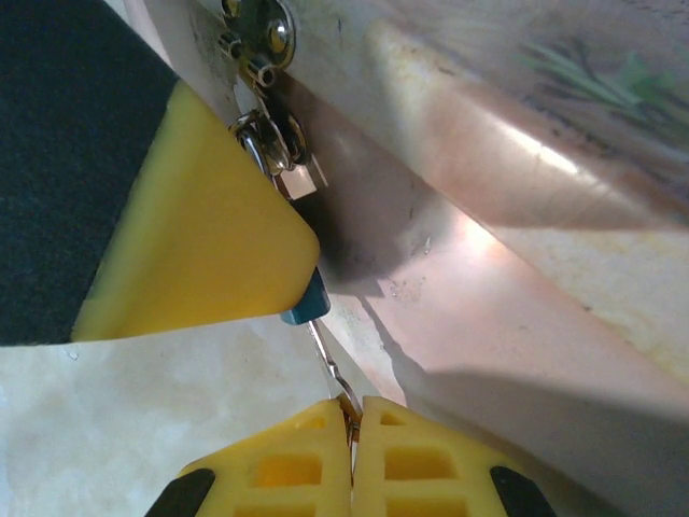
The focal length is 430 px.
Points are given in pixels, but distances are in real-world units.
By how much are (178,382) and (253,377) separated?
1.39 inches

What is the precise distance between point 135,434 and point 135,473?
0.60 inches

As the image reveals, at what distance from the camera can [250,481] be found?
62 mm

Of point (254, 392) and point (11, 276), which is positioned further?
point (254, 392)

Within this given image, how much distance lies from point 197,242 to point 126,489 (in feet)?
0.519

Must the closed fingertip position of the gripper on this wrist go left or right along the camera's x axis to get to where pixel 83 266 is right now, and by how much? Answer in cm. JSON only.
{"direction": "left", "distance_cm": 3.4}

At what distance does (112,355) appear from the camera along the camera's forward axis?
0.652 ft

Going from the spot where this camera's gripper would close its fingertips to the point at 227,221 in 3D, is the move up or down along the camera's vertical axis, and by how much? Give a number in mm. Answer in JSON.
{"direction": "up", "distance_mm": 42}

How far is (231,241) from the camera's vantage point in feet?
0.215

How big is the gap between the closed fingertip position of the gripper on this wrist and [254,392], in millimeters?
95

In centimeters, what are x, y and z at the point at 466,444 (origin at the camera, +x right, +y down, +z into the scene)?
(2.1, 3.1, 7.1)

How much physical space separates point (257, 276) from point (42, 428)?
18.2 cm

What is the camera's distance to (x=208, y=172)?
57mm

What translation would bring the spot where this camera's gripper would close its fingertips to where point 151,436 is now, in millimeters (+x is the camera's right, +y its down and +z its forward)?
(-82, 38, 84)

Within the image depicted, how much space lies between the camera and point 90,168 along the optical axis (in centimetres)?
4.9

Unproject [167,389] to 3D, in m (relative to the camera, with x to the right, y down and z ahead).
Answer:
(-0.078, 0.056, 0.186)

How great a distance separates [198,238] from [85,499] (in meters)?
0.170

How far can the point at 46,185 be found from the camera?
48 mm

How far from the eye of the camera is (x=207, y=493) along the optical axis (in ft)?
0.190

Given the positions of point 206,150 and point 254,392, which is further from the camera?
point 254,392

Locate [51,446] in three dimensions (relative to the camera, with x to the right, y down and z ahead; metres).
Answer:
(-0.129, 0.080, 0.183)

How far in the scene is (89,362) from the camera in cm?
19.9

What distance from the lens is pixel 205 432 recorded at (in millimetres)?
174

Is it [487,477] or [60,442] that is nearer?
[487,477]
